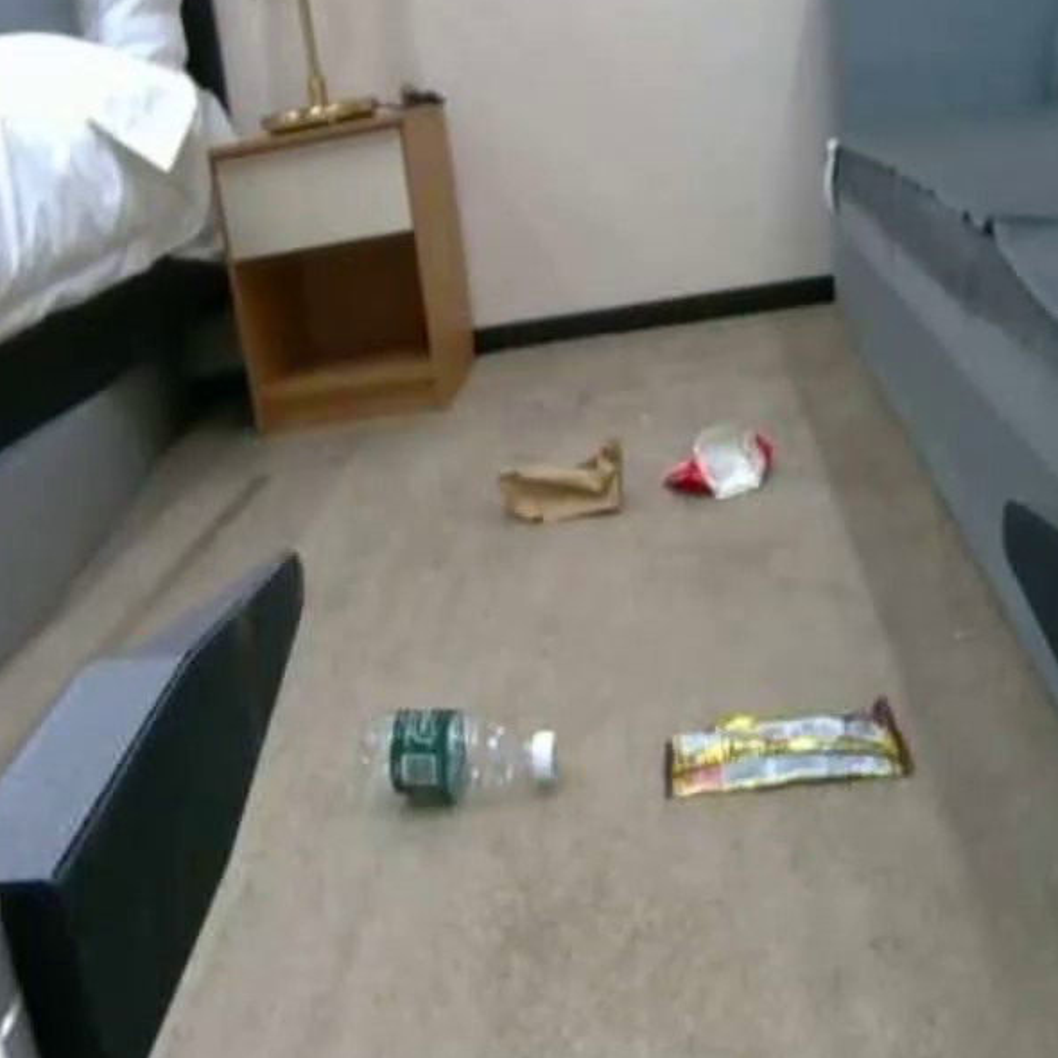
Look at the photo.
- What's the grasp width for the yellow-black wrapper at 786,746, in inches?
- roughly 2.2 inches
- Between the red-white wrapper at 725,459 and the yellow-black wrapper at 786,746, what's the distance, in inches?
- roughly 20.3 inches
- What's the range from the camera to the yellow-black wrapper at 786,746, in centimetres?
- roughly 78.4 centimetres
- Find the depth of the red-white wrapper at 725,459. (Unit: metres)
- roughly 1.263 metres
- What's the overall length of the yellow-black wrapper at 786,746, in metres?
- roughly 0.206 metres
